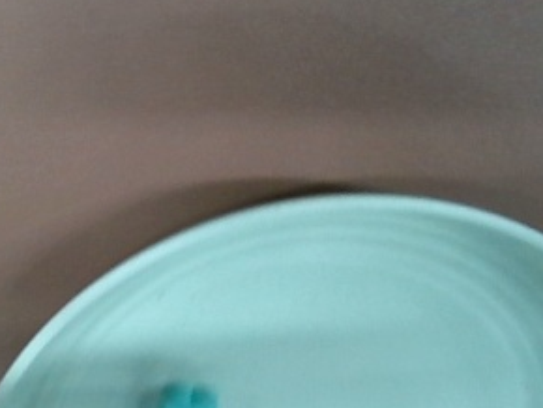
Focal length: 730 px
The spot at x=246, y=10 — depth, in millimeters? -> About 174 millimeters.
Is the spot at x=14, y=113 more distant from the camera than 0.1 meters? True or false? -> True
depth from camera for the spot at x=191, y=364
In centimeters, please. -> Approximately 20.3 centimeters.
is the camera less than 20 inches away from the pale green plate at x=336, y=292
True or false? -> True
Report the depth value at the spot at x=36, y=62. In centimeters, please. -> That's 17.1 centimeters.
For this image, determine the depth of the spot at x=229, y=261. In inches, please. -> Maybe 7.5 inches.
